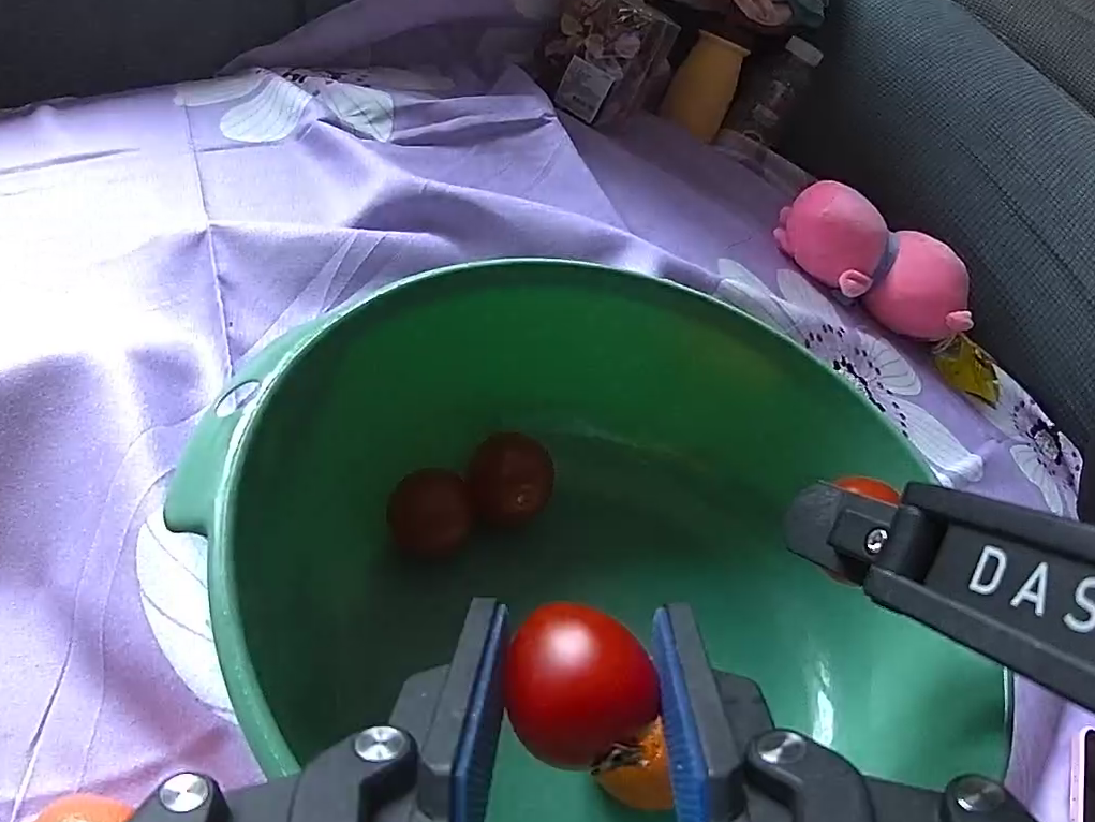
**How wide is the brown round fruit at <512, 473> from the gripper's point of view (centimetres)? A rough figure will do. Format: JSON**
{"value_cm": 3}

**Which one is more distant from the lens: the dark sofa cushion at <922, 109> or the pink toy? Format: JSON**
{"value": "dark sofa cushion"}

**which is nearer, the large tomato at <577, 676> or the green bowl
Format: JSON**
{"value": "large tomato"}

